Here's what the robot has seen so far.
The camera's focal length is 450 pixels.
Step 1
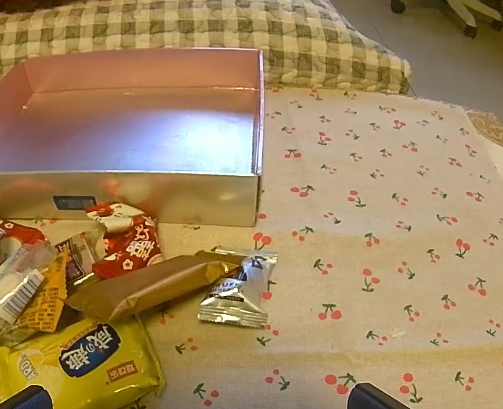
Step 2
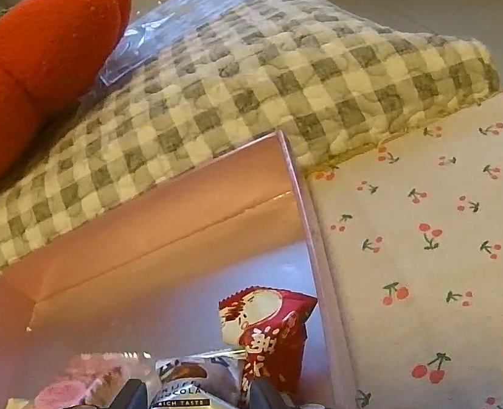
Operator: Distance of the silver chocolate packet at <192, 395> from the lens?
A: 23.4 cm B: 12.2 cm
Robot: B: 12.2 cm
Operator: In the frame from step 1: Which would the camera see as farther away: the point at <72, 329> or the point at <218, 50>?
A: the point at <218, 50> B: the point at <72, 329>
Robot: A: the point at <218, 50>
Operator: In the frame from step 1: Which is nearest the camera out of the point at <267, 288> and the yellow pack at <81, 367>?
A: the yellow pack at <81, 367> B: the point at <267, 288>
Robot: A: the yellow pack at <81, 367>
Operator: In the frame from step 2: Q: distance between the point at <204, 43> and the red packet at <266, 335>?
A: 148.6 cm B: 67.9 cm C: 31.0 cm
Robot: C: 31.0 cm
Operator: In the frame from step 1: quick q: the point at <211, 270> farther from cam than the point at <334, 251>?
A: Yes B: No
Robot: B: No
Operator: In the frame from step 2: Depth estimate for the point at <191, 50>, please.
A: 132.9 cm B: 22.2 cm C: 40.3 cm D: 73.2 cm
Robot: C: 40.3 cm
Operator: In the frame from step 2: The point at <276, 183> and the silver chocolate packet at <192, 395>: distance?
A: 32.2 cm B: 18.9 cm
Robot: B: 18.9 cm
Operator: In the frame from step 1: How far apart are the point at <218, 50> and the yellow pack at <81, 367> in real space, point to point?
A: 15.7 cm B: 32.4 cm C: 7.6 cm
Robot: B: 32.4 cm
